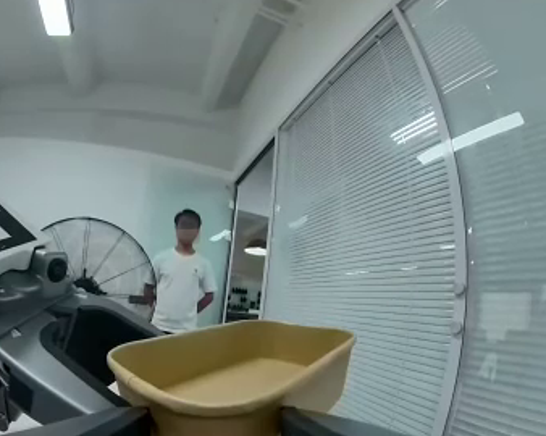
> Where along the depth axis is the container at pixel (236, 377), counting from the camera?
[1] 0.21 m
[2] 0.34 m
[3] 0.13 m
[4] 0.55 m
[3] 0.13 m
> Along the viewing direction, how far away is the surface at (288, 310)?
[1] 1.22 m
[2] 0.60 m
[1] 1.22 m
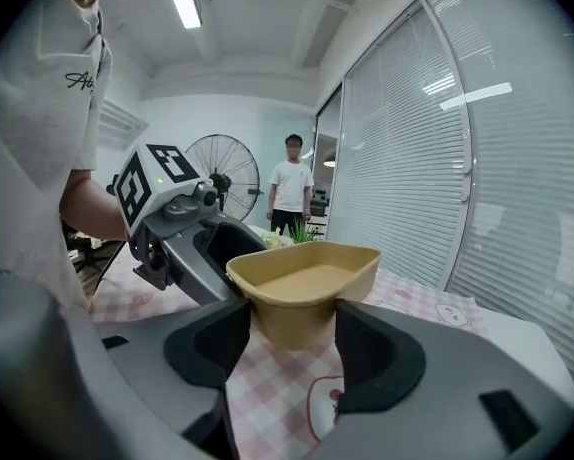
> Where along the depth axis is the person standing at pixel (292, 194), counting from the camera?
[1] 1.55 m
[2] 0.90 m
[3] 2.69 m
[4] 4.65 m
[1] 1.55 m
> Along the viewing direction, how far away is the container at pixel (306, 283)?
[1] 0.15 m
[2] 0.07 m
[3] 0.03 m
[4] 0.32 m
[1] 0.15 m
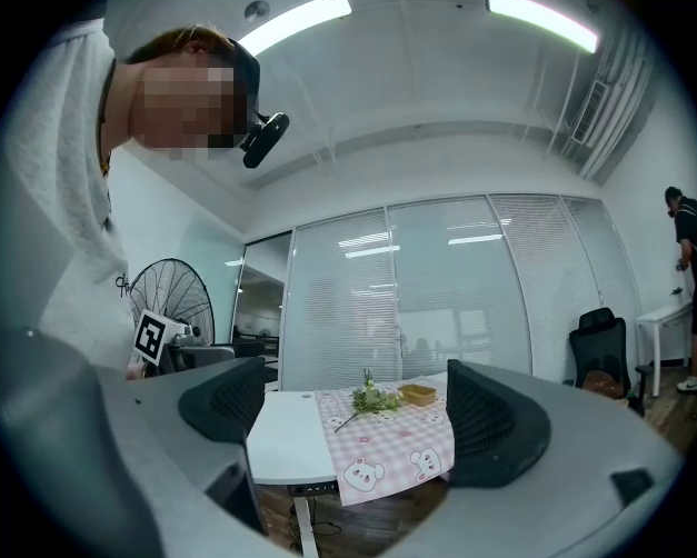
> Where along the depth axis is the flowers at pixel (375, 401), counting from the camera?
[1] 0.30 m
[2] 0.56 m
[2] 0.56 m
> Along the viewing direction, how far away is the surface at (217, 328)?
[1] 1.68 m
[2] 2.86 m
[3] 4.87 m
[1] 1.68 m
